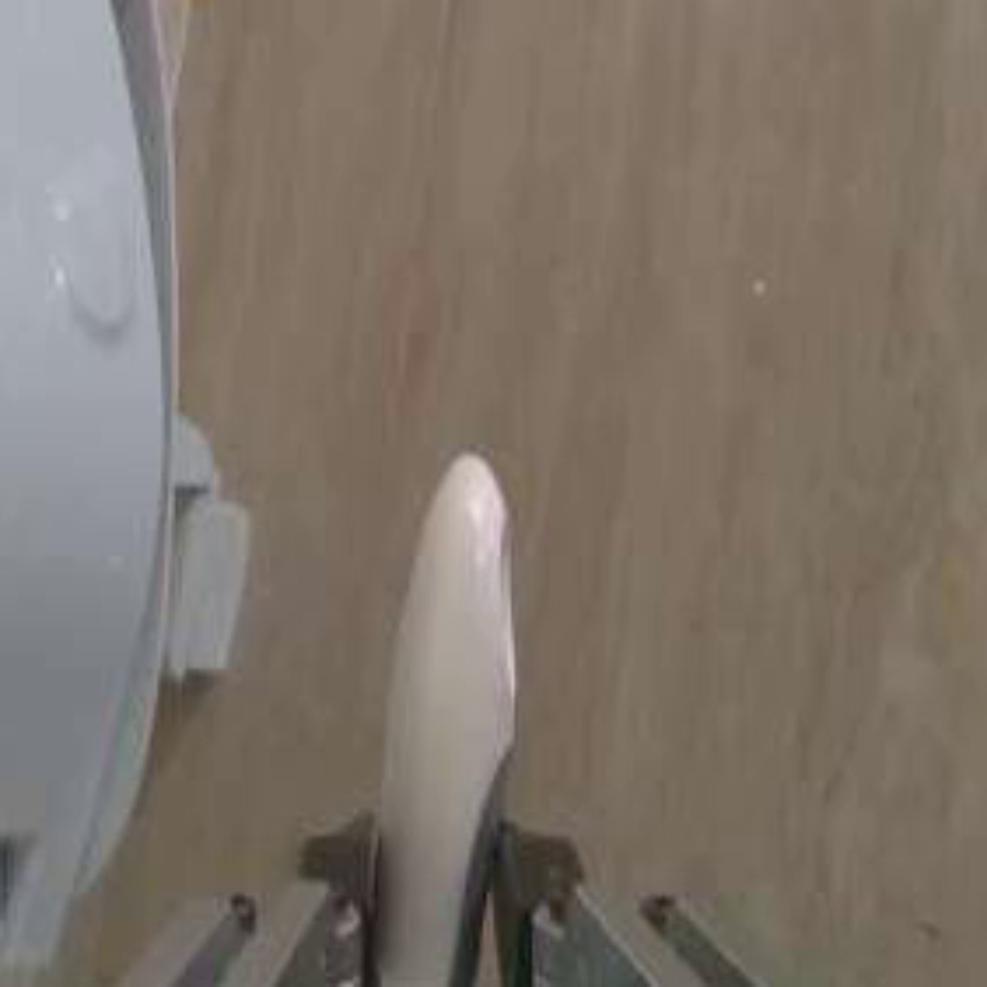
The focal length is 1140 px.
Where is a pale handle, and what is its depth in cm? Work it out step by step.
Location: (453, 677)
Edges: (388, 723), (513, 736)
Apparent span = √((513 − 388)² + (736 − 723)²) = 126 px
Actual span ≈ 2.2 cm
Distance from the camera = focal length × actual span / apparent span = 1140 × 2.2 / 126 = 19.9 cm
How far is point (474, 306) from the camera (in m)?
0.732
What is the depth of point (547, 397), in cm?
69.3
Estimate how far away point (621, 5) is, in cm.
69.8
